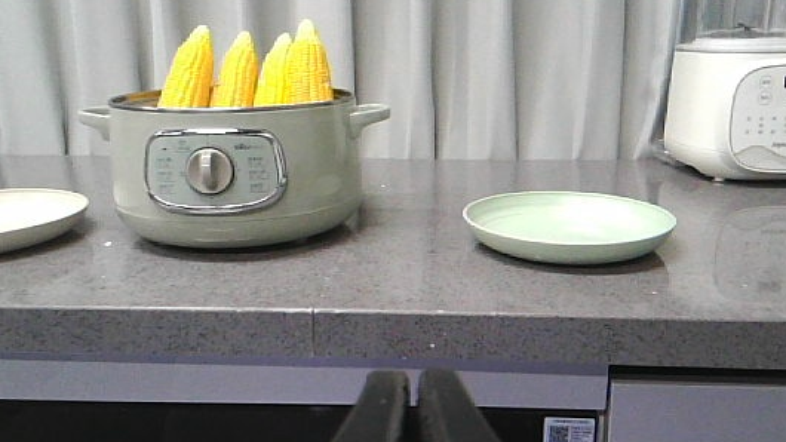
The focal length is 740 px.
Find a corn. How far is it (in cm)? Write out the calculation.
Pixel: (248, 70)
Edge pixels: (221, 67), (259, 75)
Size in the image = sqrt((259 - 221)**2 + (75 - 67)**2) = 39 px
Physical size ~ 4.1 cm
Depth = focal length * physical size / size in the image = 740 * 4.1 / 39 = 77.8 cm
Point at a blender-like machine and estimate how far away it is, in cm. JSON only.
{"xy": [764, 49], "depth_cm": 91.4}
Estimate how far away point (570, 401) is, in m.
0.582
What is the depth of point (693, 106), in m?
0.980
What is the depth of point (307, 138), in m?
0.666
